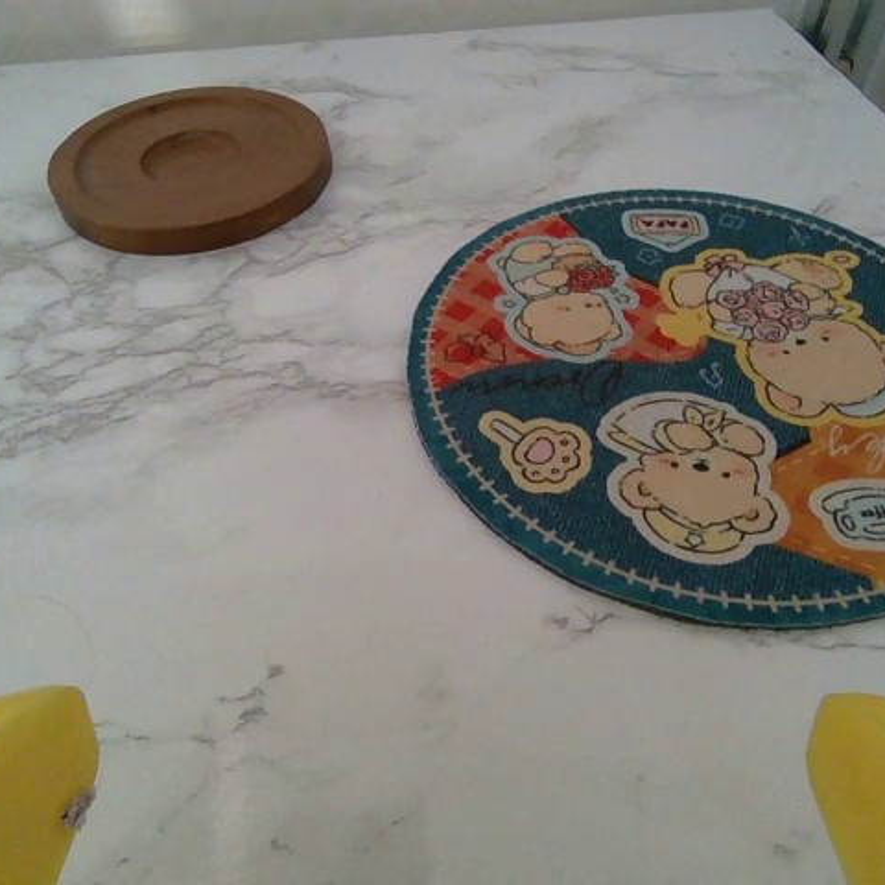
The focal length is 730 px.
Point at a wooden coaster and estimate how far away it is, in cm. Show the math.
Position in the image: (192, 166)
Edges: (55, 198), (330, 143)
Size in the image = √((330 − 55)² + (198 − 143)²) = 280 px
Physical size ≈ 10.6 cm
Depth = focal length × physical size / size in the image = 730 × 10.6 / 280 = 27.6 cm
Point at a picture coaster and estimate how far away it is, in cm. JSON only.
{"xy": [723, 395], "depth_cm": 21.2}
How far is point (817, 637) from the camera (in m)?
0.17
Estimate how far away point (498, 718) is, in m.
0.16
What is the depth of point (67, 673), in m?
0.16
